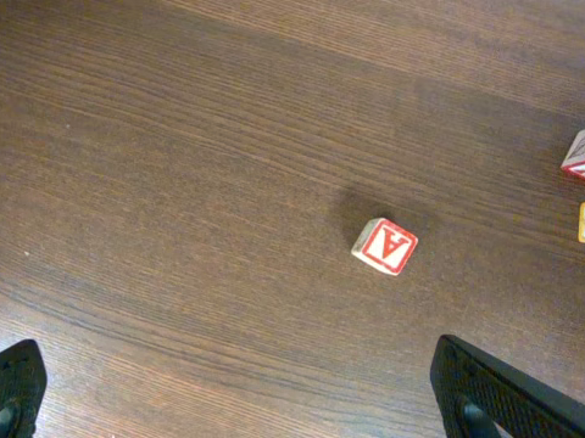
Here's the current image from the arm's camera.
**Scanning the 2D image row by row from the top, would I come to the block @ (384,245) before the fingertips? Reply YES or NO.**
YES

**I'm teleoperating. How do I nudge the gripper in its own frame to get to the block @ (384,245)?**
right: 0.098 meters / down: 0.063 meters / forward: 0.165 meters

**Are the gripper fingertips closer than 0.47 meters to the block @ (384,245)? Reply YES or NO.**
YES

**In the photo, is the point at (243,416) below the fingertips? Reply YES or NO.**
YES

